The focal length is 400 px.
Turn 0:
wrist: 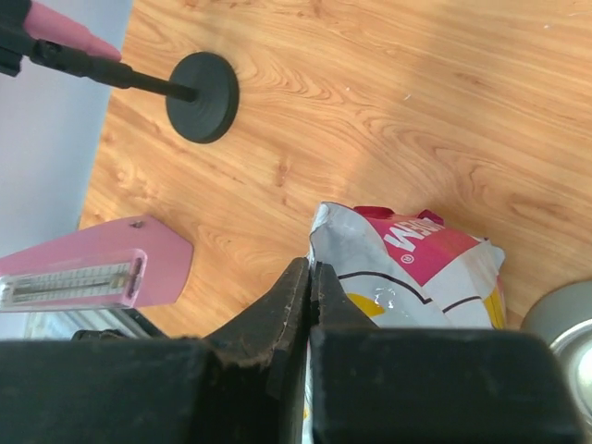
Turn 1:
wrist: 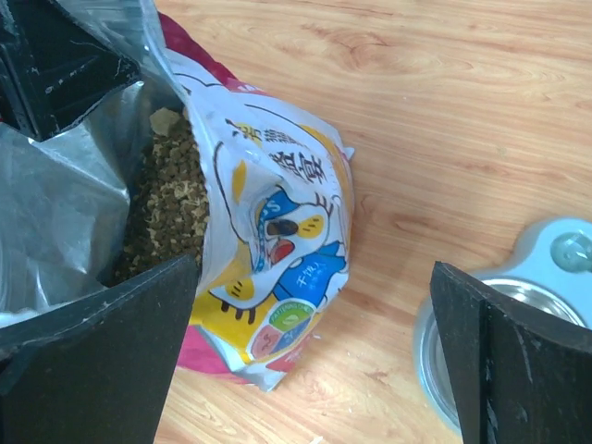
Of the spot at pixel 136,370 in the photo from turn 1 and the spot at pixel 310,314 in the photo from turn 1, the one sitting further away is the spot at pixel 310,314 in the photo from turn 1.
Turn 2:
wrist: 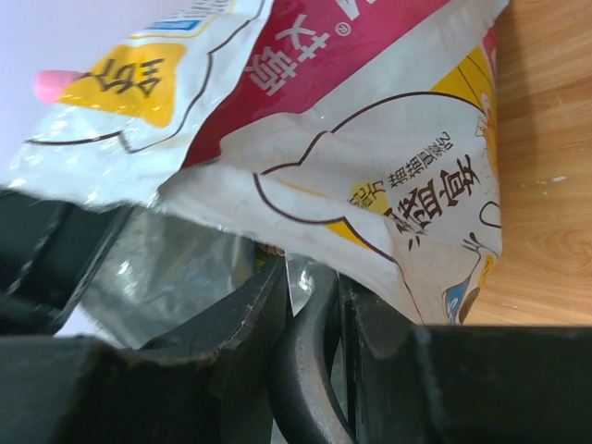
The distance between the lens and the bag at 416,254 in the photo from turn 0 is 18.6 centimetres.
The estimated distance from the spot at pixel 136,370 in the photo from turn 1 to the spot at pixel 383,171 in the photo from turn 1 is 37.6 centimetres.
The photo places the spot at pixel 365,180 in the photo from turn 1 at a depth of 44.8 centimetres.
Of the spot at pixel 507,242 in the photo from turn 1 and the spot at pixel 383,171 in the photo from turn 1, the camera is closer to the spot at pixel 507,242 in the photo from turn 1.
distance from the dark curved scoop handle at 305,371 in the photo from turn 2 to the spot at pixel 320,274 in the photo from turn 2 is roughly 4.8 centimetres
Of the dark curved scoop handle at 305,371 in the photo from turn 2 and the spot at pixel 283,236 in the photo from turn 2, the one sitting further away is the spot at pixel 283,236 in the photo from turn 2.
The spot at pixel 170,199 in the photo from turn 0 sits 54.9 centimetres from the camera.
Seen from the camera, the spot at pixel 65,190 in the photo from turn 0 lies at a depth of 68.4 centimetres.
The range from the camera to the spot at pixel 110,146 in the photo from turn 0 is 60.7 centimetres.
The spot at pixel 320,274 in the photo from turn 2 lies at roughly 13.5 centimetres from the camera.
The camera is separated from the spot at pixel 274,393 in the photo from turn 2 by 9.1 centimetres.
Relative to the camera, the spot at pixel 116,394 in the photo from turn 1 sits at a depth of 9.7 centimetres.
